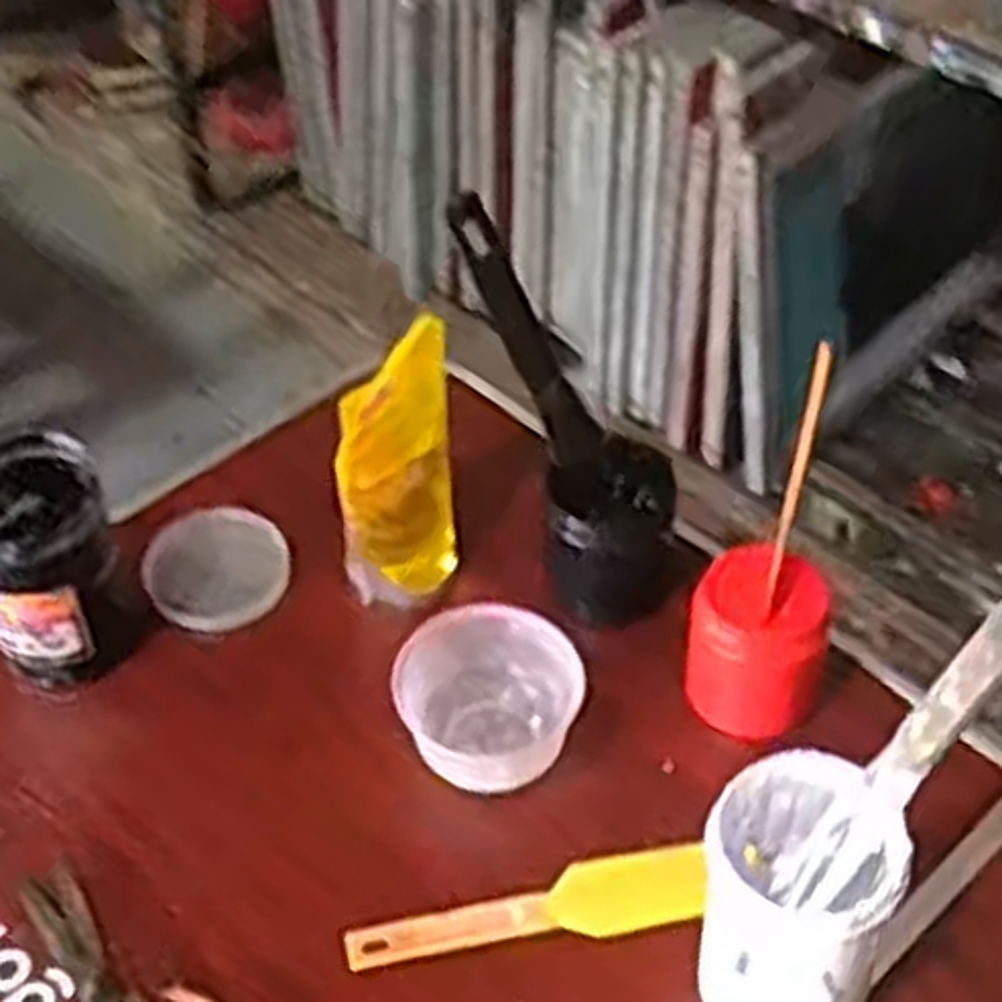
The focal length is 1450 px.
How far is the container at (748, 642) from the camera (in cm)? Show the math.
Edge pixels: (756, 542), (756, 743)
True span ≈ 12.6 cm
Apparent span = 743 - 542 = 201 px
Distance = focal length * true span / apparent span = 1450 * 12.6 / 201 = 90.9 cm
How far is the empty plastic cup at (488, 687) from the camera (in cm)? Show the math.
Edge pixels: (390, 687), (587, 687)
True span ≈ 12.5 cm
Apparent span = 587 - 390 = 197 px
Distance = focal length * true span / apparent span = 1450 * 12.5 / 197 = 92.0 cm
